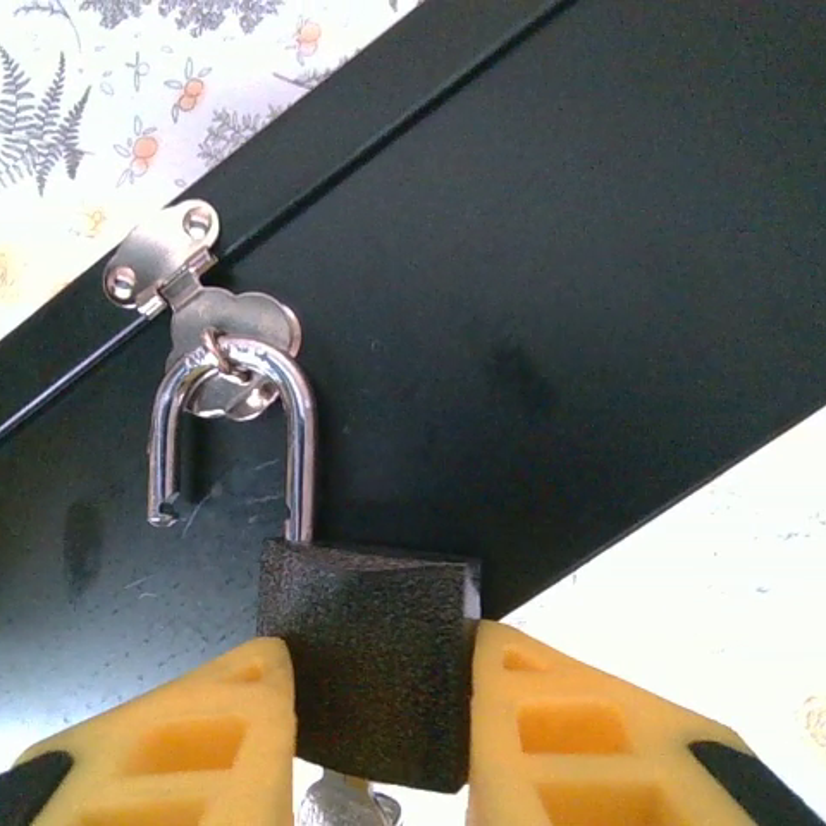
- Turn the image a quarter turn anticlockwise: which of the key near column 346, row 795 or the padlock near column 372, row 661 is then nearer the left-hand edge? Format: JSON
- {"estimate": "the padlock"}
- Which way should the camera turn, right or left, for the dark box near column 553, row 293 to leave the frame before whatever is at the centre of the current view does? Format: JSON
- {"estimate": "left"}
